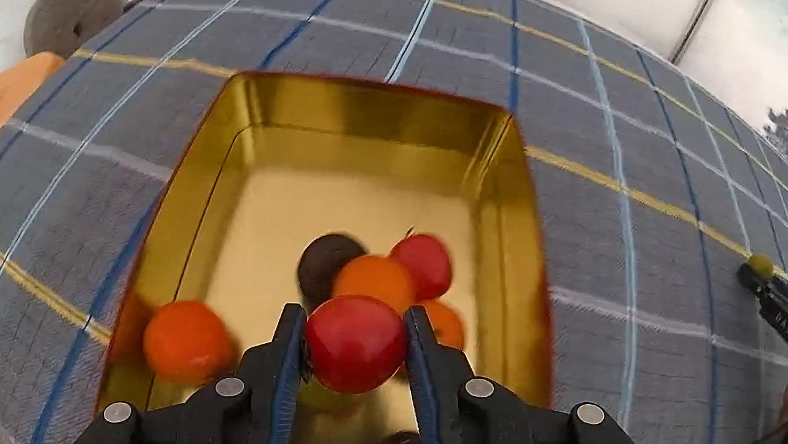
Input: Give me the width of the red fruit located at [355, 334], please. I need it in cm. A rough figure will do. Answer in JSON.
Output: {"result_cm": 3}
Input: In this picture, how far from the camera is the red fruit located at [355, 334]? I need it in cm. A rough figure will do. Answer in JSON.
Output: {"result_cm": 10}
